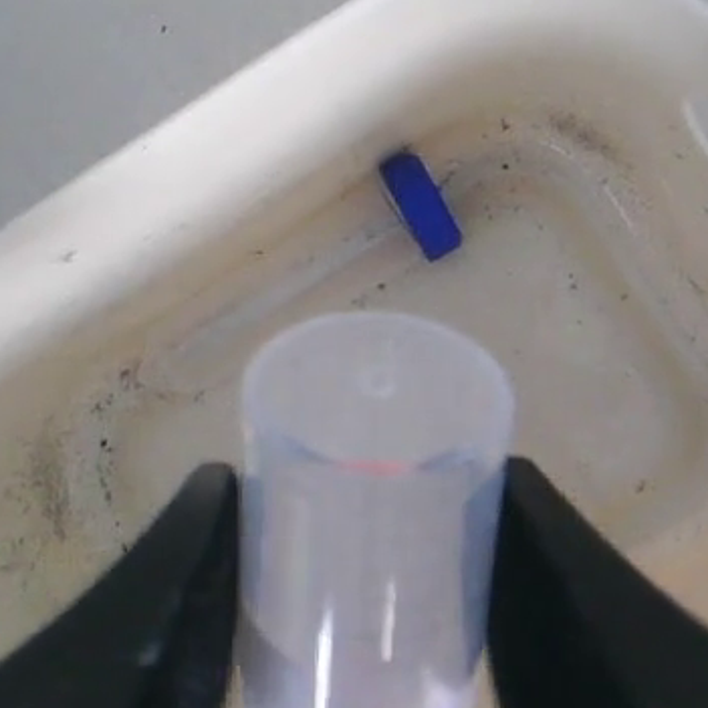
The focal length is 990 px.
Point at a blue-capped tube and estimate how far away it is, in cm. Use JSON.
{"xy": [414, 206], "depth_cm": 31.3}
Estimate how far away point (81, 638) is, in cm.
7.9
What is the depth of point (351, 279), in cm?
33.4
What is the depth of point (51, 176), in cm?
35.2
